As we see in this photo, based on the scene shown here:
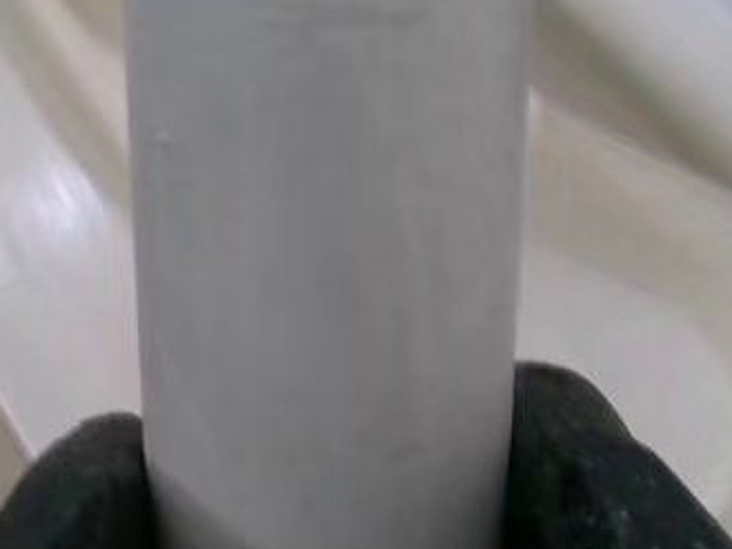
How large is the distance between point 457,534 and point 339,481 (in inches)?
0.49

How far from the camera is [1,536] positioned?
2.64 inches

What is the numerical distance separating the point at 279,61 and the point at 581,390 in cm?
4.1

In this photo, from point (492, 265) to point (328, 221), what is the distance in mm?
14

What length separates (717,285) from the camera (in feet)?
0.946

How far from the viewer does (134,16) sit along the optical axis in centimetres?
7.1

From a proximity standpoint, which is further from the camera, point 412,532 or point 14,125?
point 14,125

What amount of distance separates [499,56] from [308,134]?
1.6cm

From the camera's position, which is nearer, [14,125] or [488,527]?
[488,527]

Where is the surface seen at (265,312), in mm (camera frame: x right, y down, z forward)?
(-8, 3, 69)

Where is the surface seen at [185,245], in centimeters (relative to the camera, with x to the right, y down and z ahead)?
(-1.4, -0.2, 7.0)

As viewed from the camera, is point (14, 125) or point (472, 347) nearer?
point (472, 347)

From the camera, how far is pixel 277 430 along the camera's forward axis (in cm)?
7.1

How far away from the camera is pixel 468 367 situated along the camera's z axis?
7.3 cm

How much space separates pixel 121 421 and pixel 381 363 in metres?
0.028

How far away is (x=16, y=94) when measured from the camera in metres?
0.240

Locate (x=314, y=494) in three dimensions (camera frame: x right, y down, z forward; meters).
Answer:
(-0.004, 0.018, 0.071)

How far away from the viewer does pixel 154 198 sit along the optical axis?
0.237 feet

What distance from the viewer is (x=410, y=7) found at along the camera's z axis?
6.5 centimetres

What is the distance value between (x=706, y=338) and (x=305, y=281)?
0.785 ft

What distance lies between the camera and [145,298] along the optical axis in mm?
74
